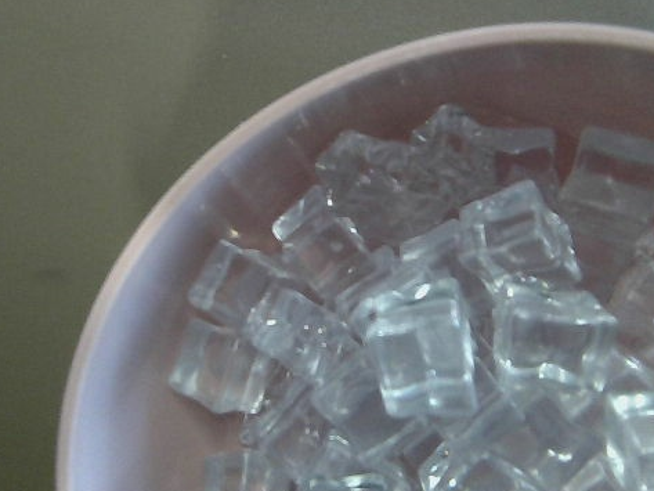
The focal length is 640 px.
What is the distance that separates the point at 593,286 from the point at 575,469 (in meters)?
0.048

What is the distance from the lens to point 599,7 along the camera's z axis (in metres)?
0.214

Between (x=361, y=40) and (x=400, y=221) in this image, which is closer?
(x=400, y=221)

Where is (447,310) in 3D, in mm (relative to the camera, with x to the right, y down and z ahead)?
(28, 15, 150)

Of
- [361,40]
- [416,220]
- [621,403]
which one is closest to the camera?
[621,403]

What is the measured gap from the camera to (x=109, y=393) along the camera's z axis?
0.152 m

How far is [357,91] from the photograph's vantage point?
135 mm

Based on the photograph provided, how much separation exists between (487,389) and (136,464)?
95 millimetres

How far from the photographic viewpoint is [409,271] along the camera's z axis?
17.5 cm

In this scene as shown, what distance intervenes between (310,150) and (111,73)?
0.100 meters

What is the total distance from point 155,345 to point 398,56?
10.0 centimetres

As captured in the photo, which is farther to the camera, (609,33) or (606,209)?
(606,209)

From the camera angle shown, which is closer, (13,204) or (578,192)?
(578,192)

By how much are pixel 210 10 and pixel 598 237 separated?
0.475 feet

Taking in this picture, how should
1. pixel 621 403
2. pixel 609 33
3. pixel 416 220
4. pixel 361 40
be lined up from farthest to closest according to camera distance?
1. pixel 361 40
2. pixel 416 220
3. pixel 621 403
4. pixel 609 33

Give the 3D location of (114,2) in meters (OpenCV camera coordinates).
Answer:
(-0.075, -0.086, 0.218)

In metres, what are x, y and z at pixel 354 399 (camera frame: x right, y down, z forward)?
(0.007, 0.041, 0.175)

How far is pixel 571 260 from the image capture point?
173 mm

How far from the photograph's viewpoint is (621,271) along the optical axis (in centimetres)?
17.6

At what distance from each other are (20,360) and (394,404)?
0.162m

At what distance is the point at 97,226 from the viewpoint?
0.233 meters

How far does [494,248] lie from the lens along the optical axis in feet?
0.567

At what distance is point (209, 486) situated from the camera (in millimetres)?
194
